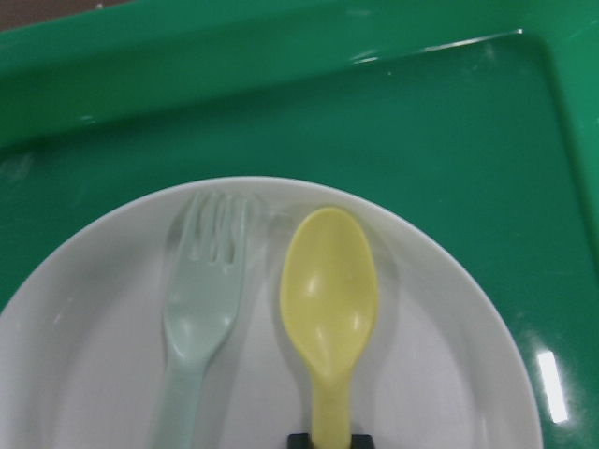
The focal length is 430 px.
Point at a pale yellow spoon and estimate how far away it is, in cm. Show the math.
Pixel: (328, 298)
Opposite edges: (284, 327), (373, 327)
Apparent span = 373 − 284 = 89 px
Physical span ≈ 3.0 cm
Depth = focal length × physical span / apparent span = 430 × 3.0 / 89 = 14.5 cm
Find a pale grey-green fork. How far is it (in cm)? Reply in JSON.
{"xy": [201, 309], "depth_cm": 14.7}
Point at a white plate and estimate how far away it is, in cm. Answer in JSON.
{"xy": [93, 328], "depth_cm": 15.2}
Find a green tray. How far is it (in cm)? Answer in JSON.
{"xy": [421, 123], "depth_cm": 16.3}
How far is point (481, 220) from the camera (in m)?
0.161
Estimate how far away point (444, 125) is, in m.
0.163
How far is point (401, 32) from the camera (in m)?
0.151
